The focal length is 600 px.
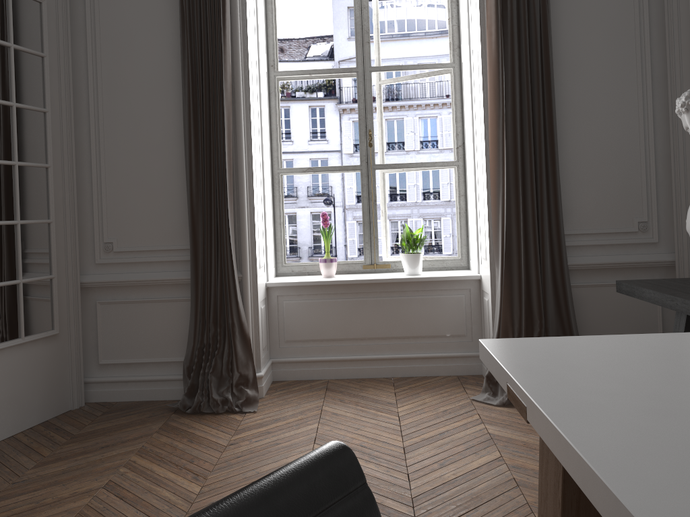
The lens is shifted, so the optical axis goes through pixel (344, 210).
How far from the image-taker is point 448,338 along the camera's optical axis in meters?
4.12

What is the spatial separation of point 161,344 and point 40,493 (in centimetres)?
133

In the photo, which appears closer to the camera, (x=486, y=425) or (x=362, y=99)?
(x=486, y=425)

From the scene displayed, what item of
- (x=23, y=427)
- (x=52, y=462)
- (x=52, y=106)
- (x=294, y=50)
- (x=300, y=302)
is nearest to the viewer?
(x=52, y=462)

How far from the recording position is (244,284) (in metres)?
3.76

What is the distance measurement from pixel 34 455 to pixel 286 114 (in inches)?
197

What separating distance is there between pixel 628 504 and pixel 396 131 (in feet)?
21.9

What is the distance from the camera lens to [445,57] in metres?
7.26

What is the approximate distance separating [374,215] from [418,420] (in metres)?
1.64

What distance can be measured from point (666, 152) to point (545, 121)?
2.63 ft

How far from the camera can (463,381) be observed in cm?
396

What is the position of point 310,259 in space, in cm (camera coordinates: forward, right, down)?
(732, -42, 61)

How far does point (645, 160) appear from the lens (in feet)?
12.2

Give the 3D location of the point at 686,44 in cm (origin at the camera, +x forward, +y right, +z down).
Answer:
(351, 202, -98)

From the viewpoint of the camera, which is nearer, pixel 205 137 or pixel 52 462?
pixel 52 462

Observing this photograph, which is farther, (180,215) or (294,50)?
(294,50)

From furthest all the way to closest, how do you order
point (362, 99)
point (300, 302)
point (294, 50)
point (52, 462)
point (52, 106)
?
point (294, 50)
point (362, 99)
point (300, 302)
point (52, 106)
point (52, 462)

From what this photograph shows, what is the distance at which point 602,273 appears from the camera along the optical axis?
3739 mm

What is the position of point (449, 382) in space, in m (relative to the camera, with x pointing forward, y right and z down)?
(3.94, 0.69, 1.14)

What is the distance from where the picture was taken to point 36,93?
139 inches

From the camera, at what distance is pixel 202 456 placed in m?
2.88

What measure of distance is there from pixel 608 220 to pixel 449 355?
137 cm

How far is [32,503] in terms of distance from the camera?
2.47 meters
